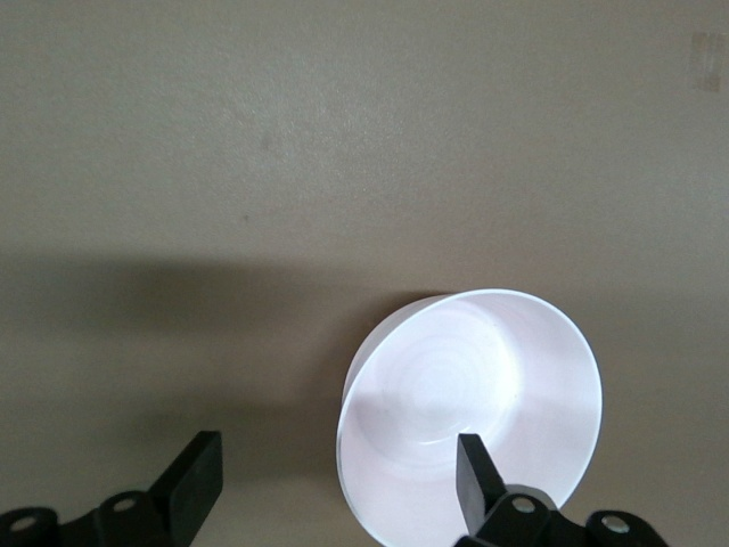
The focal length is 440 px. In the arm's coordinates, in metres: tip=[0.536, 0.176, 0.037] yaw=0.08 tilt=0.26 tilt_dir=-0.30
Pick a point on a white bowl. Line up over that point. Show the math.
White bowl: pixel (492, 364)
Going straight down, the gripper lands at: (324, 398)
Error right in the picture: about 0.081 m
Error up in the picture: about 0.010 m
Picture right, in the arm's axes = (cos(yaw), sin(yaw)) = (cos(0.08), sin(0.08)) = (0.997, 0.080)
Picture up, in the arm's axes = (-sin(yaw), cos(yaw)) = (-0.080, 0.997)
Move = error right * picture right + error up * picture up = 0.081 * (0.997, 0.080) + 0.010 * (-0.080, 0.997) = (0.080, 0.016) m
New position = tip + move = (0.536, 0.176) + (0.080, 0.016) = (0.616, 0.192) m
Distance to move = sqrt(0.080^2 + 0.016^2) = 0.082 m
Lined up to begin with (within 0.02 m)? 0.082 >= 0.02, so no
